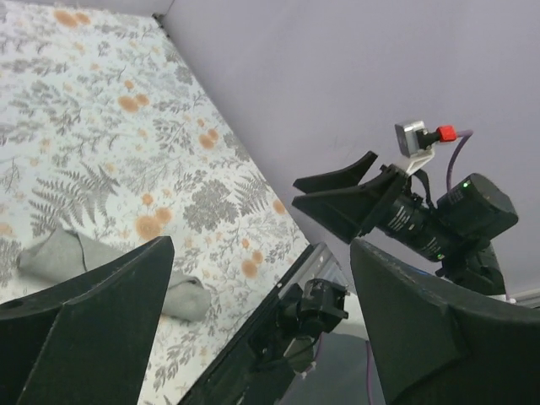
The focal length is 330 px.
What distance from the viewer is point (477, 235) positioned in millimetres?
386

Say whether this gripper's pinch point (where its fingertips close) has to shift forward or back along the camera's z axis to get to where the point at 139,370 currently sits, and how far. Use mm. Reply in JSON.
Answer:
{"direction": "back", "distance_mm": 37}

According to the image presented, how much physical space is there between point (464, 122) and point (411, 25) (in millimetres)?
212

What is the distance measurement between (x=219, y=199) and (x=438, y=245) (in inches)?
16.96

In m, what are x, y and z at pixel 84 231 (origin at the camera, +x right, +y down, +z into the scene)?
(-0.259, 0.038, 0.476)

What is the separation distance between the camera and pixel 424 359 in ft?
0.266

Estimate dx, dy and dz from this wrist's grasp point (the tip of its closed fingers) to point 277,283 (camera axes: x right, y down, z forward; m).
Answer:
(0.031, 0.148, 0.553)

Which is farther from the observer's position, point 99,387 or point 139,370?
point 139,370

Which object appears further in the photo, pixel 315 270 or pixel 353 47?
pixel 315 270

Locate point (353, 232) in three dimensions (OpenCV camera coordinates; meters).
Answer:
(0.103, 0.031, 0.381)

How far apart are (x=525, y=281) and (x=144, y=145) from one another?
81.3 centimetres

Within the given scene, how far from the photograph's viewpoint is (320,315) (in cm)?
55.3

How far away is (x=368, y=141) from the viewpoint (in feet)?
2.396

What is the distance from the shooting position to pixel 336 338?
2.478 feet

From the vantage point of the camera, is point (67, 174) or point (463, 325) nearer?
point (463, 325)

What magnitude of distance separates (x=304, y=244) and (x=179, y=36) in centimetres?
64.1

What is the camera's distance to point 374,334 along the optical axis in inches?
4.65

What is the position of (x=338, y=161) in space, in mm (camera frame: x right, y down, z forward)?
(179, -104, 786)

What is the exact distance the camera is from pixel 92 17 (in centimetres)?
68.5

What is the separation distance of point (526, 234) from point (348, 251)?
37.8cm

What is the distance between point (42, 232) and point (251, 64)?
59.3 cm

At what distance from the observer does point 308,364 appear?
0.650m

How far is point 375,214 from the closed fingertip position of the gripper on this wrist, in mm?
253

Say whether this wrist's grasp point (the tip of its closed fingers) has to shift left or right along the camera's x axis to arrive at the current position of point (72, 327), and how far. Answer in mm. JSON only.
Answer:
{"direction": "left", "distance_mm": 41}

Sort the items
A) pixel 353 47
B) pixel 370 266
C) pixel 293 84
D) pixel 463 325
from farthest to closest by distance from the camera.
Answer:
1. pixel 293 84
2. pixel 353 47
3. pixel 370 266
4. pixel 463 325

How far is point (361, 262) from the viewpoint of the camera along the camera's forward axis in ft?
0.436

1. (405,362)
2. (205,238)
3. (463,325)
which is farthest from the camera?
(205,238)
